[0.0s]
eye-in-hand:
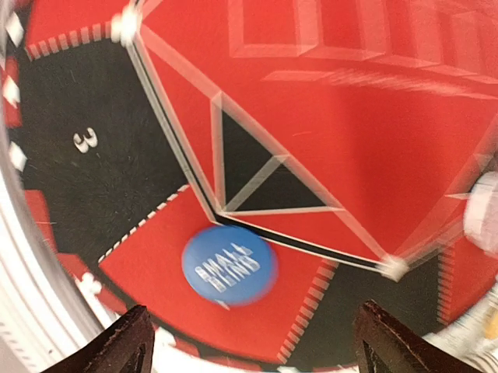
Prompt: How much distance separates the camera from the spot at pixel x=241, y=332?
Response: ~15.3 cm

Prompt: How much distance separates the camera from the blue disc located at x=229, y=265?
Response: ~13.7 cm

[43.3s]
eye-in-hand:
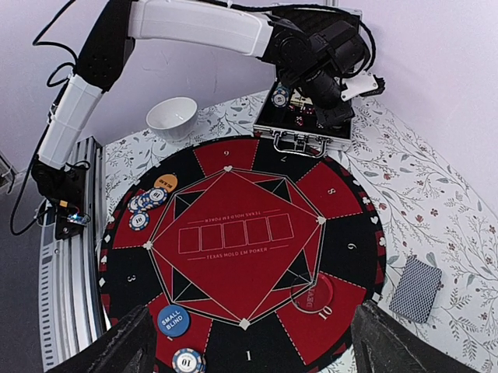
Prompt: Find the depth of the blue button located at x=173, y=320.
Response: ~33.0 cm

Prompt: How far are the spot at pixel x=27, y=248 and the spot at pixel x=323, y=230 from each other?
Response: ~59.8 cm

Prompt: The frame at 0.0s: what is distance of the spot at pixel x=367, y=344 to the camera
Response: ~8.3 cm

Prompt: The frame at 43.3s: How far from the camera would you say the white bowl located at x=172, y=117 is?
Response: ~58.2 cm

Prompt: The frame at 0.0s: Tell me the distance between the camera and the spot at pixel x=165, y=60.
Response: ~11.7 cm

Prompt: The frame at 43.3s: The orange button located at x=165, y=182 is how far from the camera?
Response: ~49.5 cm

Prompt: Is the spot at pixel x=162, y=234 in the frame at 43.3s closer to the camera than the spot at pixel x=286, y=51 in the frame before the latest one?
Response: no

